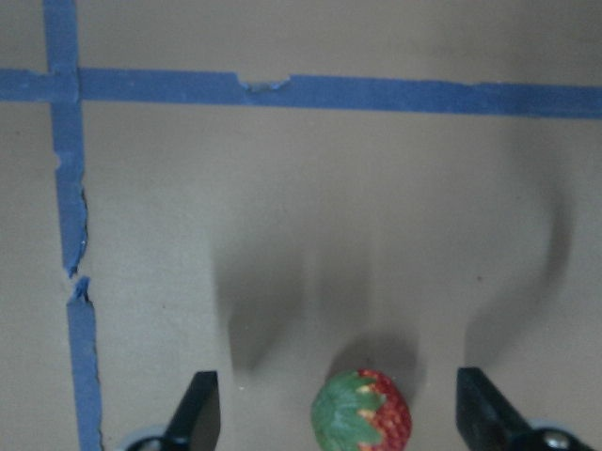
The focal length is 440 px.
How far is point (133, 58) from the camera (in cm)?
13.4
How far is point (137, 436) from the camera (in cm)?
16.4
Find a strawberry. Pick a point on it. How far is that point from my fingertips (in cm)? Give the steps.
Where the fingertips would meet: pixel (335, 383), depth ≈ 16.0 cm
Strawberry: pixel (360, 413), depth ≈ 13.5 cm
Ahead = object depth - fingertip depth = 13.5 - 16.0 = -2.5 cm
Right of the fingertips ≈ 0.6 cm
Down from the fingertips ≈ 0.0 cm
Distance = sqrt(ahead^2 + right^2 + down^2) = sqrt((-2.5)^2 + 0.6^2 + 0.0^2) = 2.6 cm
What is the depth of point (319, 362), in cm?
15.7
